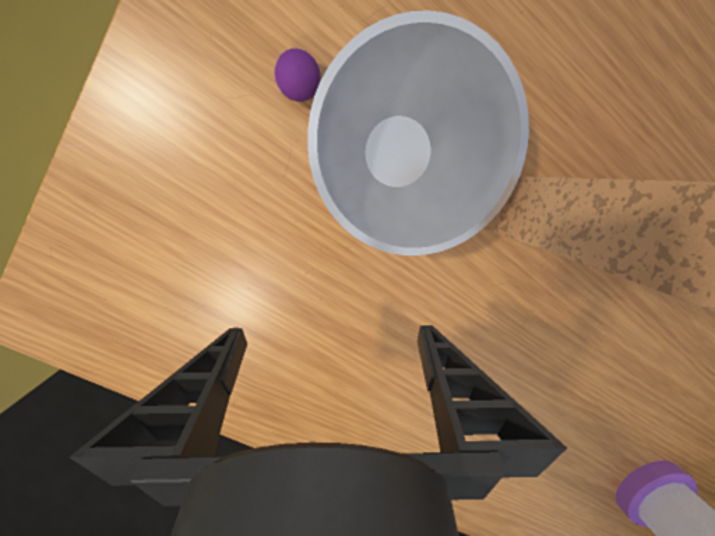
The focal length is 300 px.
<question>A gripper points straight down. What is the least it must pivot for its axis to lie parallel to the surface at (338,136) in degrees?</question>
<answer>35</answer>
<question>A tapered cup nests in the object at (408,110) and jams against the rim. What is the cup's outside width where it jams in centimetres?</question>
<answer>12.0</answer>
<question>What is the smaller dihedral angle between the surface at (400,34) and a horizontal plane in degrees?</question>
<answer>80</answer>
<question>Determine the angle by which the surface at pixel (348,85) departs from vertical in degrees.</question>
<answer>25</answer>
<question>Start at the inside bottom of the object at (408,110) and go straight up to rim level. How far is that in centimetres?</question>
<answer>5.8</answer>
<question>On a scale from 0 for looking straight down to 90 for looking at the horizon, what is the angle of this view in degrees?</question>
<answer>19</answer>
